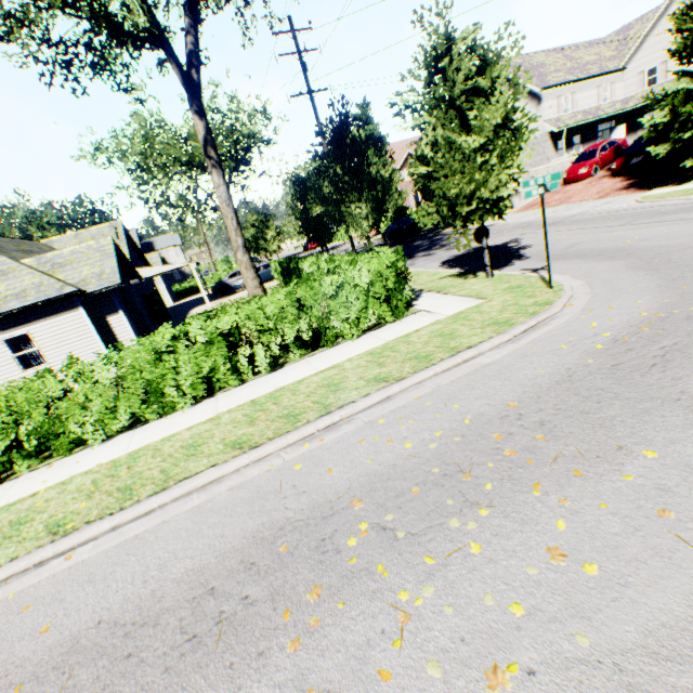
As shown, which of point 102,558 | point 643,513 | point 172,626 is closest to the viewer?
point 643,513

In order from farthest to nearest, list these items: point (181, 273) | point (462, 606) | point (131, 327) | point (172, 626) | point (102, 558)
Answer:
point (181, 273), point (131, 327), point (102, 558), point (172, 626), point (462, 606)

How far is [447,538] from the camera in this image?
10.4 ft

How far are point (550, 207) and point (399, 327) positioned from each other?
1950 centimetres

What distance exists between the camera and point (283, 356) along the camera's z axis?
9.12 meters

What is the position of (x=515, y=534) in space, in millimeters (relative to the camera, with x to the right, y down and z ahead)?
(1482, 1644, 3031)

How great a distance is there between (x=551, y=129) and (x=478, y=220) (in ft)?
100

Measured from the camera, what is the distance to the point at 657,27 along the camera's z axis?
29.5 metres

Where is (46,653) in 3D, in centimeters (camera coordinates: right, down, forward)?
(-286, 292, 329)

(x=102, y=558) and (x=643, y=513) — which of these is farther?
(x=102, y=558)

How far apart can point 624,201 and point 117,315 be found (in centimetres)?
2370

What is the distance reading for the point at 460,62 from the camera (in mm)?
8266

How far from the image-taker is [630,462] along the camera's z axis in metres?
3.36

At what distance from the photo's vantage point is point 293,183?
21344mm

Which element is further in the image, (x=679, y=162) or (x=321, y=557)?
(x=679, y=162)

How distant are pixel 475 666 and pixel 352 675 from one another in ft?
2.78

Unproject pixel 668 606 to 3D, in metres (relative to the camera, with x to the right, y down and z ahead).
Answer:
(2.12, 1.71, 2.28)

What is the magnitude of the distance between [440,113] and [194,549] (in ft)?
34.8

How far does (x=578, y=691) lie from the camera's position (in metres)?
2.04

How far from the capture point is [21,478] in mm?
6934

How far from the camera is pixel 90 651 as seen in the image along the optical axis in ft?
10.4

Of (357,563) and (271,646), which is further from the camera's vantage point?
(357,563)

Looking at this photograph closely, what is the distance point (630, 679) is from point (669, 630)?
0.42 m
